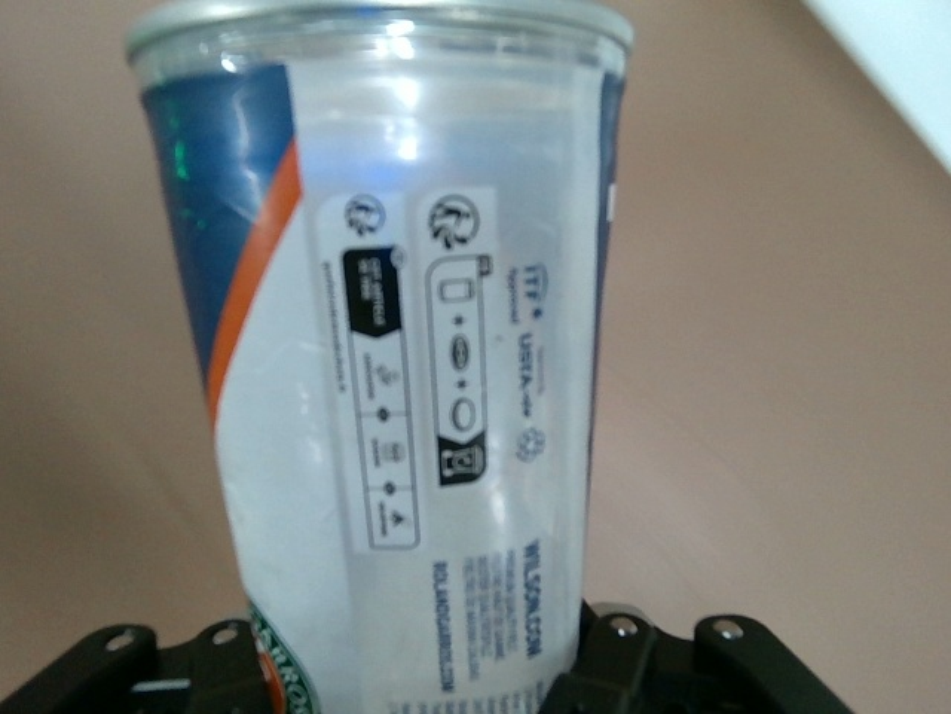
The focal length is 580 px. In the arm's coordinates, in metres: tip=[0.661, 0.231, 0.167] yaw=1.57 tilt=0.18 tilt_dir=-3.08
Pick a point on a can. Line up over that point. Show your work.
Can: pixel (400, 342)
Spot straight below the gripper: (441, 568)
Error right in the picture ≈ 0.002 m
Error up in the picture ≈ 0.057 m
Picture right, in the arm's axes = (cos(yaw), sin(yaw)) = (cos(1.57), sin(1.57)) = (0.001, 1.000)
Picture up, in the arm's axes = (-sin(yaw), cos(yaw)) = (-1.000, 0.001)
Move = error right × picture right + error up × picture up = 0.002 × (0.001, 1.000) + 0.057 × (-1.000, 0.001) = (-0.057, 0.002) m
Target = tip + move = (0.661, 0.231) + (-0.057, 0.002) = (0.604, 0.233) m
Length of the move = √((-0.057)² + 0.002²) = 0.057 m
Lined up already (within 0.02 m)? 0.057 ≥ 0.02, so no
